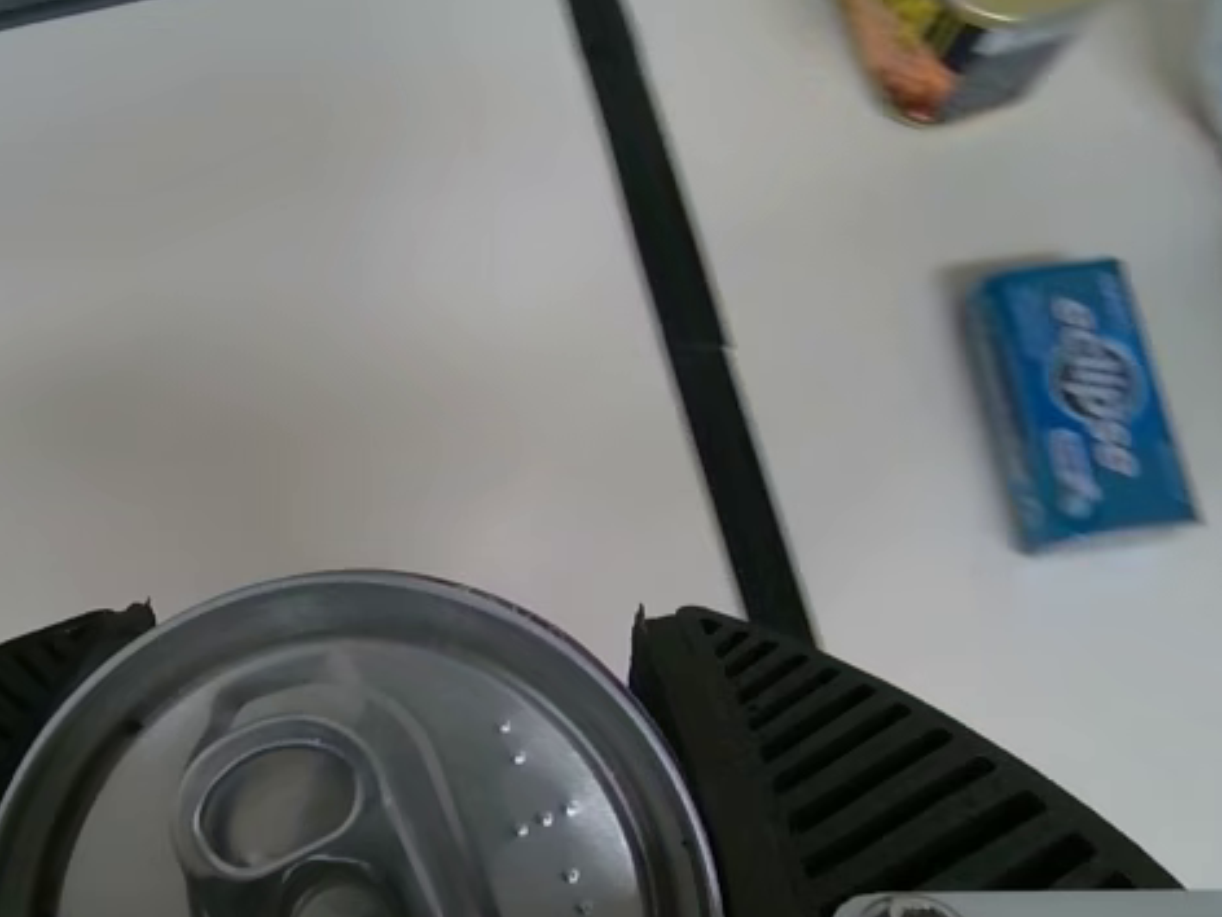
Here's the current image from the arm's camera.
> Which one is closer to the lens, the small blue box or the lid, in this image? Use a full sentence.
Comparing the small blue box with the lid, the nearer to the camera is the lid.
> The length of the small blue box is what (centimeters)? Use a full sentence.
The actual length of the small blue box is close to 7.8 centimeters.
